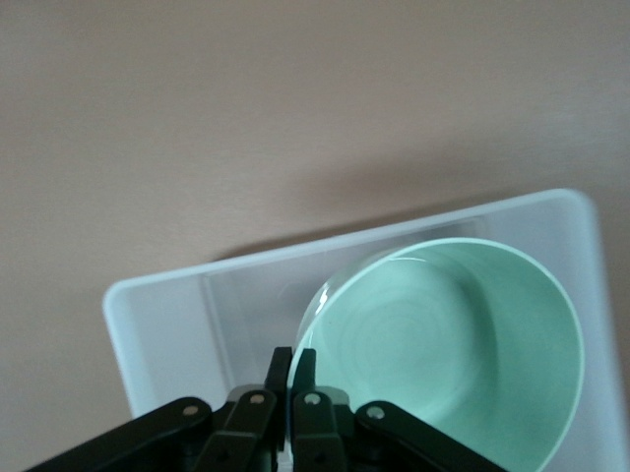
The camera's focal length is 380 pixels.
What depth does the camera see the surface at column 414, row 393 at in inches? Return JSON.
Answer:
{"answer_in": 7.8}
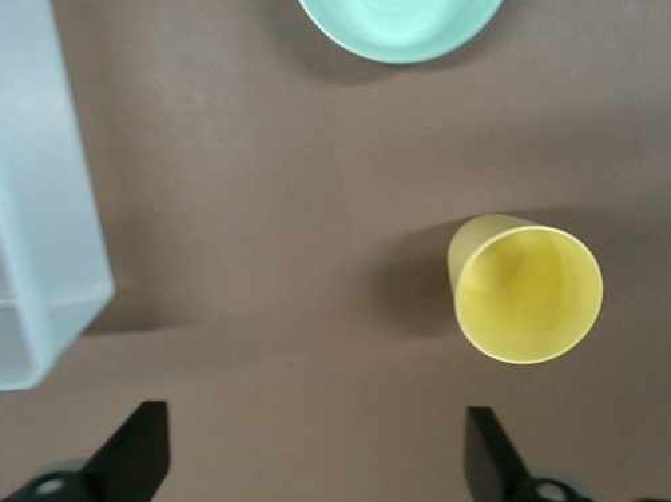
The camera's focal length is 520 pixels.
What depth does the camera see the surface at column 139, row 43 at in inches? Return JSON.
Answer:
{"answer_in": 12.4}
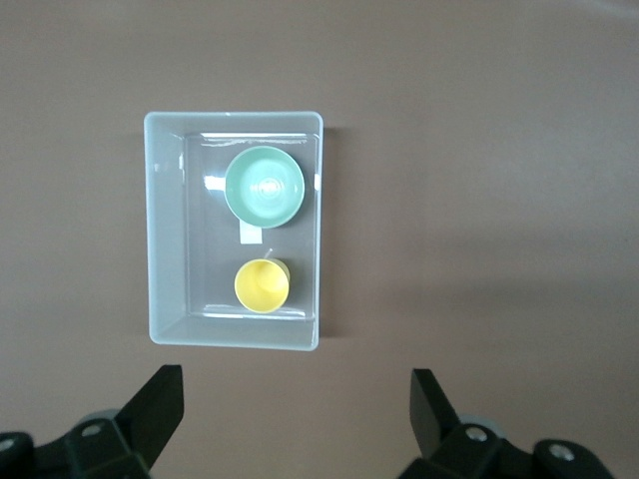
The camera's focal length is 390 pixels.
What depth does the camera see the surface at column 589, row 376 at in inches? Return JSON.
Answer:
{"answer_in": 23.8}
